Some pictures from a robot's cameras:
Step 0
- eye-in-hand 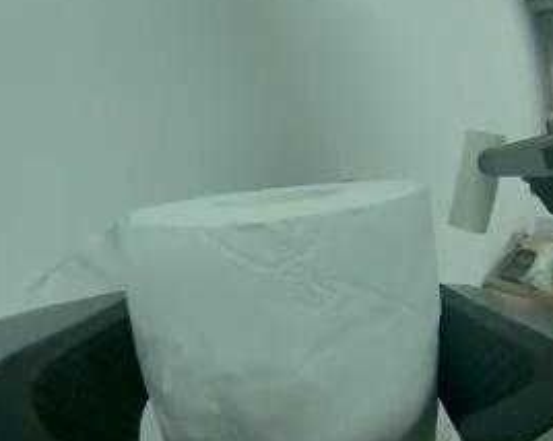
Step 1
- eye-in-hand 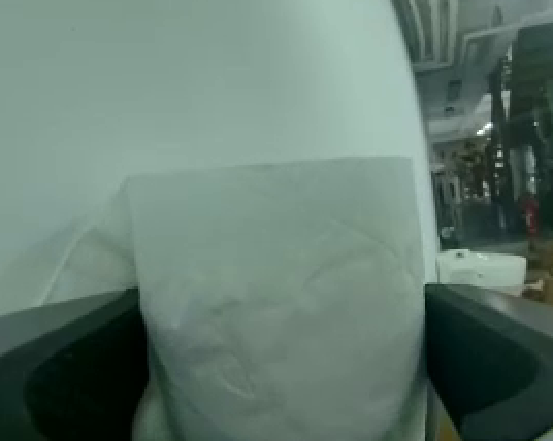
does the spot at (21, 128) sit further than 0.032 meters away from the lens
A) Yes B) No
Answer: A
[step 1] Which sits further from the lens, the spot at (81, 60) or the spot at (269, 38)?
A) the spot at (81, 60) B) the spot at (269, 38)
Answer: B
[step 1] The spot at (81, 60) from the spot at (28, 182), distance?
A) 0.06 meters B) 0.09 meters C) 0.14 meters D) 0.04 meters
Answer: D
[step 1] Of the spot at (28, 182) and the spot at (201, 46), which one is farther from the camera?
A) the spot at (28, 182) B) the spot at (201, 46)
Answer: B
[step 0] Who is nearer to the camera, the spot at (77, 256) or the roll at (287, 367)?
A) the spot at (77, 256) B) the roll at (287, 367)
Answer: B
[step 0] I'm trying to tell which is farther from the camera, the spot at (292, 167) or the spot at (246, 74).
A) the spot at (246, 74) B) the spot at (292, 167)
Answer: B
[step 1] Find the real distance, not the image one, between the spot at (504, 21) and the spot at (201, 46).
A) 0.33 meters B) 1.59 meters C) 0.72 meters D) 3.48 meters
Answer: D
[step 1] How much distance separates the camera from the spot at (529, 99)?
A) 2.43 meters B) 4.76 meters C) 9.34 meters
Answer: A
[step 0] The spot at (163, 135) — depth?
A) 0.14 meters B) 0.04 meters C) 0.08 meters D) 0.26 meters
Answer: D
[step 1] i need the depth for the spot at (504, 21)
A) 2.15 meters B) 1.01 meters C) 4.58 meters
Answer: A
